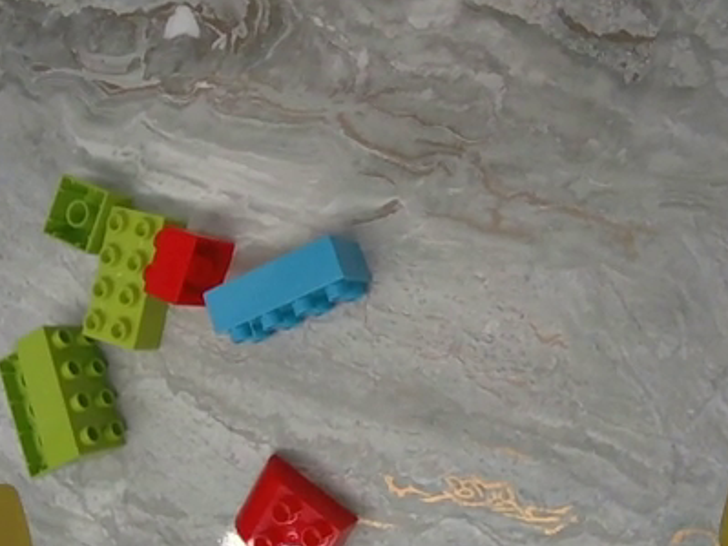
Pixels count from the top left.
> Can you estimate how long one of the legos is? Answer in a sentence.
The physical length of one of the legos comes to roughly 2.7 inches.
> Looking at the picture, what's the actual width of one of the legos? Answer in a sentence.
From the image, the width of one of the legos is estimated at 1.1 inches.
